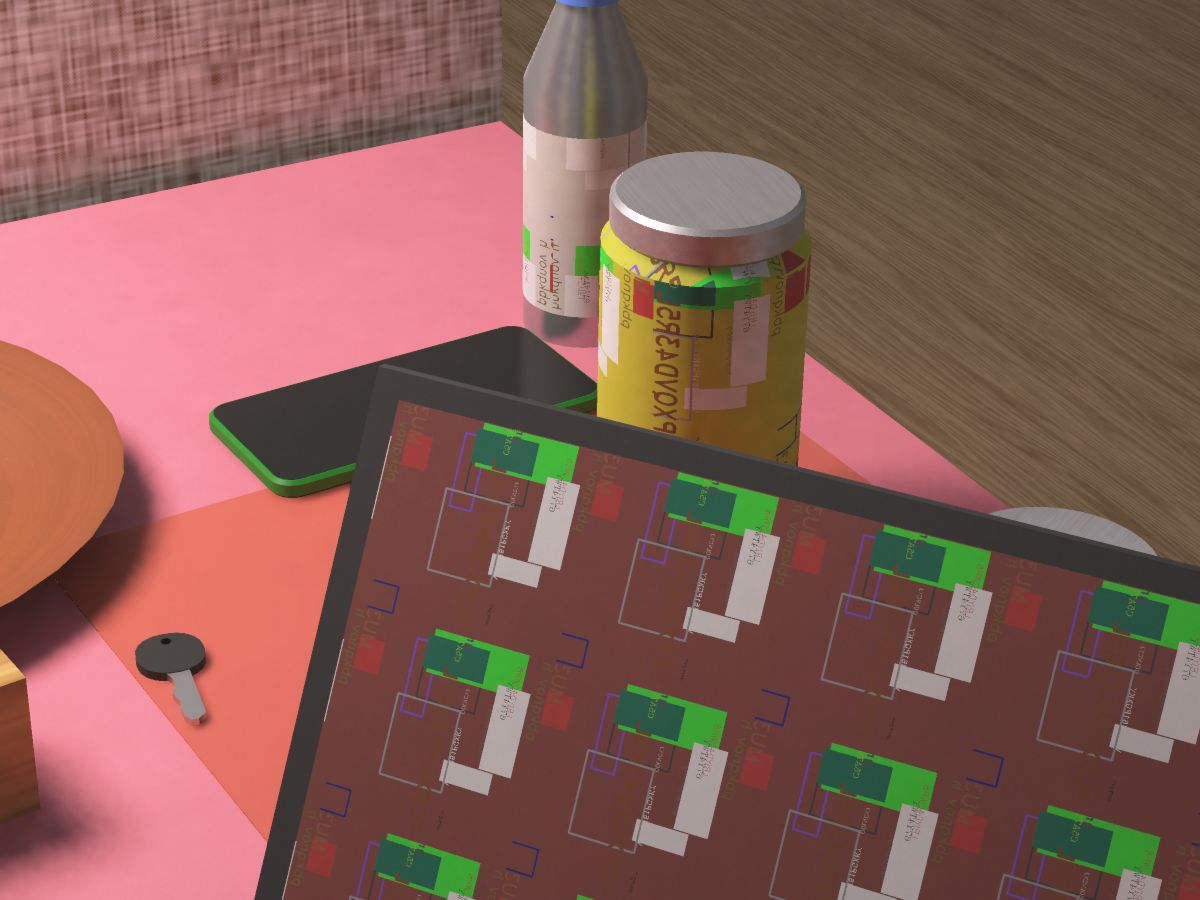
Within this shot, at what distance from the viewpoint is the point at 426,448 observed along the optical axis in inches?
30.07

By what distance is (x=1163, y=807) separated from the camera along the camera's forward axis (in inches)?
26.91

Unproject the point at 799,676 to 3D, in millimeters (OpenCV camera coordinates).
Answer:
(54, 61, 720)

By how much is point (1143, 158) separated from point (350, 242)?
1.85m

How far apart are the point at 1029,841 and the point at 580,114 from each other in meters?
0.49

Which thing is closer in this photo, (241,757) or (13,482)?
(241,757)

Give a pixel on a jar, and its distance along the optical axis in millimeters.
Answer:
(706,302), 938 millimeters

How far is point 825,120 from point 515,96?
14.03 inches

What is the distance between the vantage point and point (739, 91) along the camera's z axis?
3.09 metres

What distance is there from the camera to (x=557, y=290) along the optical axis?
3.786ft

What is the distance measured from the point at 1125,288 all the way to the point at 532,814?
6.607 feet

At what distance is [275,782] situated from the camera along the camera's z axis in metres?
0.89

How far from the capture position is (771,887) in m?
0.72

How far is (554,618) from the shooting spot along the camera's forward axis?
747mm

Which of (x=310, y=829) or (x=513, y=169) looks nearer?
(x=310, y=829)

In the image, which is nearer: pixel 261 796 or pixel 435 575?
pixel 435 575

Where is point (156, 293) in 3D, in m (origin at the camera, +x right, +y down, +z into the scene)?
(-0.200, -0.071, 1.204)

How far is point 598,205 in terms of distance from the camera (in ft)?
3.71
